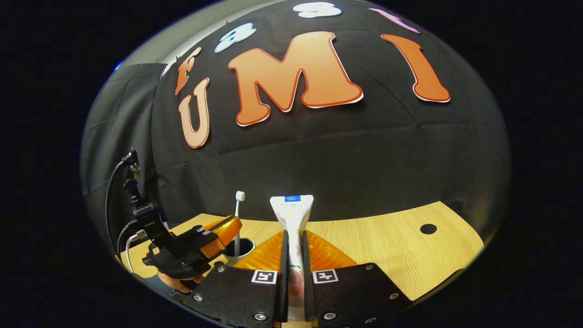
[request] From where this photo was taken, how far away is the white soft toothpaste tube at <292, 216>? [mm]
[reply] 142 millimetres.
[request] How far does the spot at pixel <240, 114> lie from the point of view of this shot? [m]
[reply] 0.395 metres.
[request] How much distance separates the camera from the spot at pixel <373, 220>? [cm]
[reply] 36.2 centimetres.
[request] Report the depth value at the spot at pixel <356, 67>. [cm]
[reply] 25.1 centimetres.
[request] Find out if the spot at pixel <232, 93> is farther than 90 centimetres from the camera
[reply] No.
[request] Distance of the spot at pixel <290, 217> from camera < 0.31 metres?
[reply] Yes.
